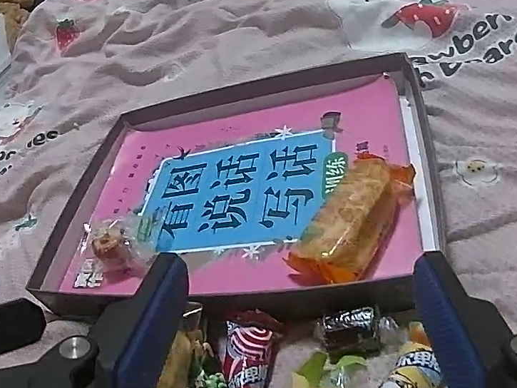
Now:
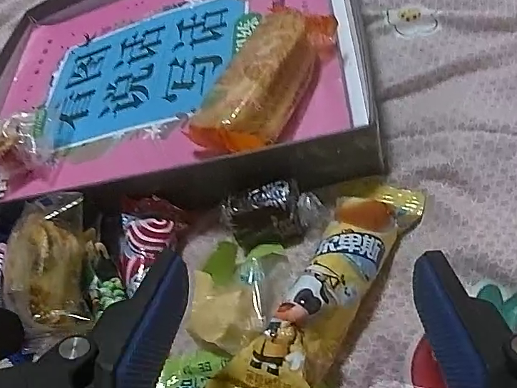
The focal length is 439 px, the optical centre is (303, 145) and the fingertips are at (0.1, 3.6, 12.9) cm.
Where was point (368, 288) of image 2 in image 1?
out of view
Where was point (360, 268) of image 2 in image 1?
[428, 378]
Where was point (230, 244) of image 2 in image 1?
[322, 354]
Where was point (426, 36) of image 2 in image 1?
[487, 186]
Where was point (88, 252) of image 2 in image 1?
[195, 350]
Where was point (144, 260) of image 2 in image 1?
[246, 361]
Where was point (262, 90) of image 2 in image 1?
[354, 232]
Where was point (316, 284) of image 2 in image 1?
out of view
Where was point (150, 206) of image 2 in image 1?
[252, 317]
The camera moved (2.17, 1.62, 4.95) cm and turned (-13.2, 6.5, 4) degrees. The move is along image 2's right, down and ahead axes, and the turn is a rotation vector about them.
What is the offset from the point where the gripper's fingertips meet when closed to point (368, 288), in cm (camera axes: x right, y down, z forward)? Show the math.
Same point in image 1: out of view, so can't triangulate
Depth ≈ 16.1 cm
Right of the camera ≈ 2.5 cm
Down from the camera ≈ 5.5 cm
Offset = (right, down, depth) − fingertips = (2.5, 5.5, 16.1) − (0.1, 3.6, 12.9) = (2.4, 1.9, 3.2) cm
If I closed now, would that point be between the fingertips? no
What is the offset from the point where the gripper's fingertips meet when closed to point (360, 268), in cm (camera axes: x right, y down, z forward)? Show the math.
Same point in image 1: (428, 378)
Lens distortion: too large to triangulate
Depth ≈ 15.0 cm
Right of the camera = (x − centre x) × depth ÷ focal length = (360 − 303) × 15.0 ÷ 439 = 1.9 cm
Down from the camera = (y − centre y) × depth ÷ focal length = (268 − 145) × 15.0 ÷ 439 = 4.2 cm
Offset = (right, down, depth) − fingertips = (1.9, 4.2, 15.0) − (0.1, 3.6, 12.9) = (1.8, 0.6, 2.1) cm
If I closed now, would that point be between the fingertips? no
